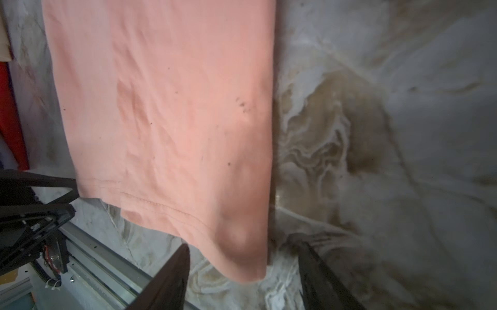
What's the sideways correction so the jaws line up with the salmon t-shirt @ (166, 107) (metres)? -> left 0.051
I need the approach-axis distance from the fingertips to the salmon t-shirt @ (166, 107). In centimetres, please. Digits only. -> 5.8
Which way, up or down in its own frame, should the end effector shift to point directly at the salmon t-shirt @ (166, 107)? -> up
